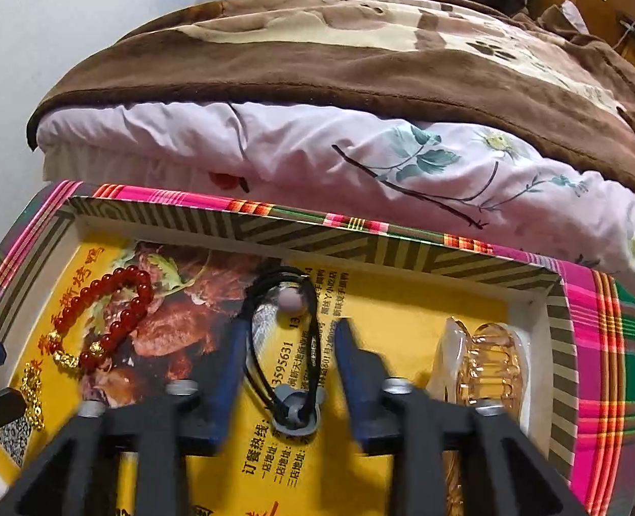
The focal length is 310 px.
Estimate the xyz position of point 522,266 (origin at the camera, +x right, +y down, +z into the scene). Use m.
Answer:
(0.103, 0.005, 0.132)

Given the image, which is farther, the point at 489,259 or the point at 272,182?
the point at 272,182

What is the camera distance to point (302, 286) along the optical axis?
0.508 feet

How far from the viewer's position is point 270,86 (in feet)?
1.265

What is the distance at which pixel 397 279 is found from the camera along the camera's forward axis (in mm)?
160

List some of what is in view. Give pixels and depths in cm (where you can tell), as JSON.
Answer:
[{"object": "red bracelet", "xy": [106, 315]}, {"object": "clear amber hair clip", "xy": [491, 365]}, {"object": "grey pendant", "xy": [294, 410], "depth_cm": 11.8}, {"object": "black cord necklace", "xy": [312, 344]}]

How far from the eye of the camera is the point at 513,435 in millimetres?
58

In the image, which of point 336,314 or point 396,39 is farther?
point 396,39

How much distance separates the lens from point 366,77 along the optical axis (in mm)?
411

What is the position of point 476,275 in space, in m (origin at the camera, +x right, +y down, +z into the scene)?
(0.081, 0.009, 0.145)

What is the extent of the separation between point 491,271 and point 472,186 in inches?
7.87

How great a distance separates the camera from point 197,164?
39.5 centimetres

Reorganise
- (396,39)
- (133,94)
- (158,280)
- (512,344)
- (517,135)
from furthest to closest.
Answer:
(396,39) > (133,94) > (517,135) > (158,280) > (512,344)

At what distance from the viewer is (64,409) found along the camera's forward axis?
0.390 feet

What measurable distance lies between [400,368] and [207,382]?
94mm

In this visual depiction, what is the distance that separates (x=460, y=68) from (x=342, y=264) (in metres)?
0.530

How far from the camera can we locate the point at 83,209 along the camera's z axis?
0.182 meters

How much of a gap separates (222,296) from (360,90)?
34.7 cm
